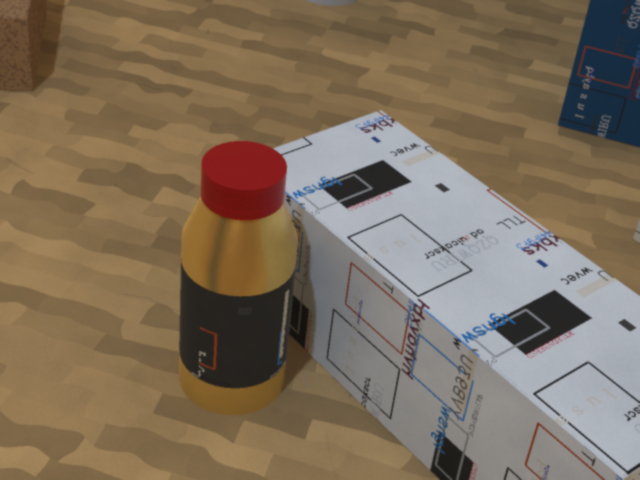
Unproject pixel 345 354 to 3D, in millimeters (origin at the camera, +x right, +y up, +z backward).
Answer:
(10, -45, -452)

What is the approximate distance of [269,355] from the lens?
1.419 feet

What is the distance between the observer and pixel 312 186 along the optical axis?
0.451 m

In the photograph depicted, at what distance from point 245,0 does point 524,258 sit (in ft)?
1.169

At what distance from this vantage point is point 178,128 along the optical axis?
60.0 cm

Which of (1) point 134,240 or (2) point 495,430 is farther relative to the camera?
(1) point 134,240

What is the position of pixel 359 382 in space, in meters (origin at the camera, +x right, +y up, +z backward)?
(0.016, -0.056, -0.451)

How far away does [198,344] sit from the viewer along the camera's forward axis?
0.428 metres

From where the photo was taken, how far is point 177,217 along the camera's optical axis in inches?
21.28

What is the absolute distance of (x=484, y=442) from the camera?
39.8cm

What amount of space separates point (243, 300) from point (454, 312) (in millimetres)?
75

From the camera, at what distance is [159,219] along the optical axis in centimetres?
53.8

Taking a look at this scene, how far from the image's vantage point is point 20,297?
1.598 ft

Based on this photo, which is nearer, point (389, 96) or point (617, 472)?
point (617, 472)

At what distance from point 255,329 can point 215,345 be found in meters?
0.017

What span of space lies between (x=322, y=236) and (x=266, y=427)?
0.254ft

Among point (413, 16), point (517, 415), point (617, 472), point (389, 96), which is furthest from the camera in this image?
point (413, 16)
